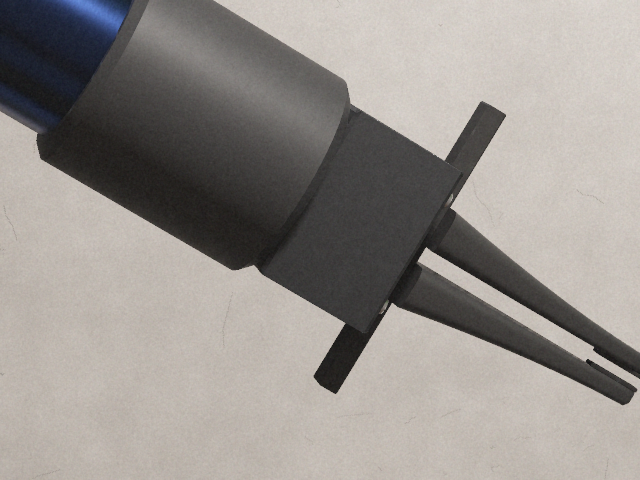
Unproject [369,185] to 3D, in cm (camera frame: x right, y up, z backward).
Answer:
(1.3, 1.5, -73.6)

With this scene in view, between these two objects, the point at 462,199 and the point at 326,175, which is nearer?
the point at 326,175

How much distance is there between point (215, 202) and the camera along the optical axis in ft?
2.374

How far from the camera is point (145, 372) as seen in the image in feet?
3.308

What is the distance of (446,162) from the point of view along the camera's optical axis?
0.739 m

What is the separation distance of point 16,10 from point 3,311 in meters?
0.315

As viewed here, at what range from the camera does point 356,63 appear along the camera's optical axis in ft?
3.320

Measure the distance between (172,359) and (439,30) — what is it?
15.7cm

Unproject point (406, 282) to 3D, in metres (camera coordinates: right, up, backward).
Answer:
(0.024, -0.012, -0.758)

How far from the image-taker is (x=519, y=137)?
1.012m

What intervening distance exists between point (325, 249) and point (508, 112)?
287 millimetres

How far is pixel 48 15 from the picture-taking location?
0.710m

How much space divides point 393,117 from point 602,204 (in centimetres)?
8.4

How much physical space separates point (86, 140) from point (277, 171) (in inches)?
2.01

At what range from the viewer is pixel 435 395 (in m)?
1.009

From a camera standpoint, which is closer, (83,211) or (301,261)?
(301,261)

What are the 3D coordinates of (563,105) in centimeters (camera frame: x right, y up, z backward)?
(9.0, 5.0, -101.2)

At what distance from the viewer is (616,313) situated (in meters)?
1.010

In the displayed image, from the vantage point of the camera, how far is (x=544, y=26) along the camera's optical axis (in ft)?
3.323

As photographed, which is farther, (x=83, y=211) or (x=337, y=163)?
(x=83, y=211)

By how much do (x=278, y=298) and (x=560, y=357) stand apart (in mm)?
255
